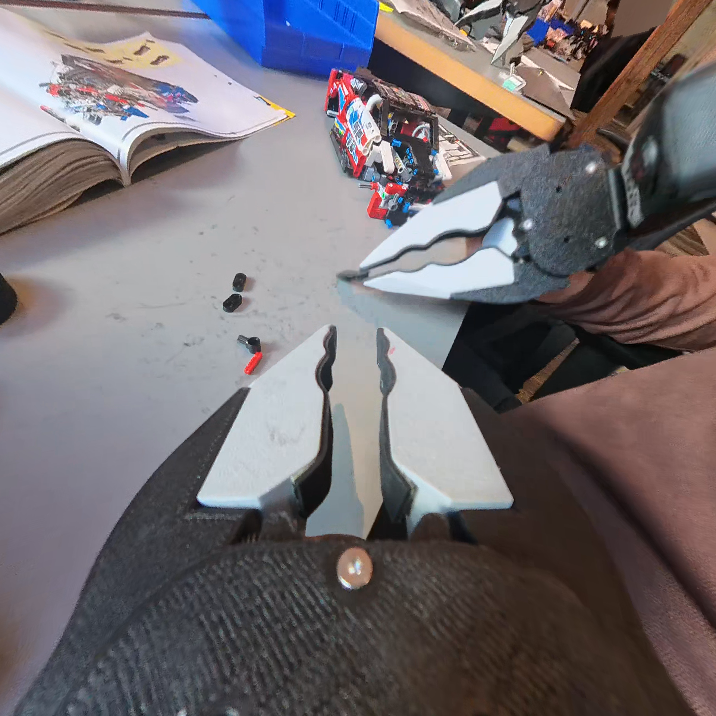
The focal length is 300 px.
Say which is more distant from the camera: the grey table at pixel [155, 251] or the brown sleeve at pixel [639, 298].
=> the brown sleeve
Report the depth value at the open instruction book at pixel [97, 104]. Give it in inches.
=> 8.6 in
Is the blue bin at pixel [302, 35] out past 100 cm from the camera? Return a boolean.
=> false
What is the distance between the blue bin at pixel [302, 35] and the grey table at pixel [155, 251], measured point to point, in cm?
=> 45.6 cm
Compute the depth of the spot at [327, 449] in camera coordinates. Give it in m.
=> 0.079 m
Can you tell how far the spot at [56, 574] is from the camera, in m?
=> 0.113 m
